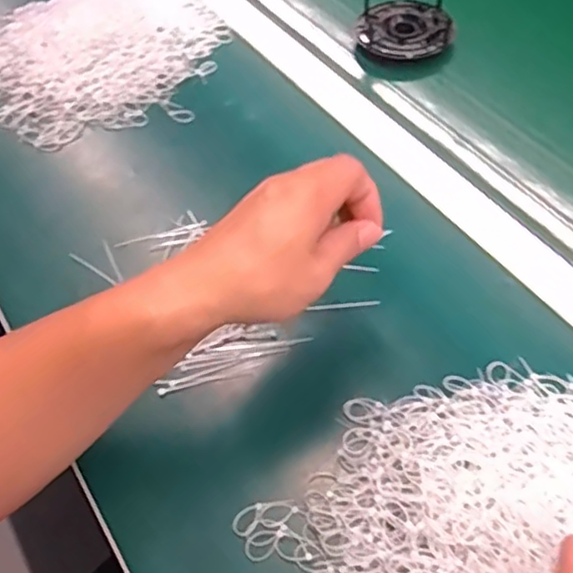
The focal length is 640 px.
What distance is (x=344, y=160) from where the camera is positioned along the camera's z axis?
378mm

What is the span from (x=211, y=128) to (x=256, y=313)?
0.321 metres

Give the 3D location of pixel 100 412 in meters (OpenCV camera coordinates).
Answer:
(-0.110, 0.075, 0.380)

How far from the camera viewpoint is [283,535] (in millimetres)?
393

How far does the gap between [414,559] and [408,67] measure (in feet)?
1.625

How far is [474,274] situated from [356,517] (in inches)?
8.41

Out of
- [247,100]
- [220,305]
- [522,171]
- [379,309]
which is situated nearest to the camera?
[220,305]

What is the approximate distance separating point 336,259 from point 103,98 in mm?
398

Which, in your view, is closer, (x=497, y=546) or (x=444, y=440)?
(x=497, y=546)

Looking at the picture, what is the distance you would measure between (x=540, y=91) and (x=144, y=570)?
0.580 meters

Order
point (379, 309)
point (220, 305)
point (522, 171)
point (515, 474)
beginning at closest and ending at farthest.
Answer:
point (220, 305) → point (515, 474) → point (379, 309) → point (522, 171)

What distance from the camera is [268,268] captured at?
1.122 ft

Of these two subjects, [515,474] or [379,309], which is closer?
[515,474]

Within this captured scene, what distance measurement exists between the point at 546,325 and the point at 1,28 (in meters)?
0.658

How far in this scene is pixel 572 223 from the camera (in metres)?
0.528

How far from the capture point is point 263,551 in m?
0.390

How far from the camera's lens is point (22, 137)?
0.634 metres

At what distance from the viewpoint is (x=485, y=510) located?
1.204 feet

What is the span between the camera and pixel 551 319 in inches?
18.82

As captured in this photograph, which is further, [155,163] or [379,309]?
[155,163]

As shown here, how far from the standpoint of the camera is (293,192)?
0.353 m

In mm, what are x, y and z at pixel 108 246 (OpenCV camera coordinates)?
(-151, -34, 546)

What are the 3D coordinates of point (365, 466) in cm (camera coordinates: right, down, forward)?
(5.1, 11.6, 41.1)
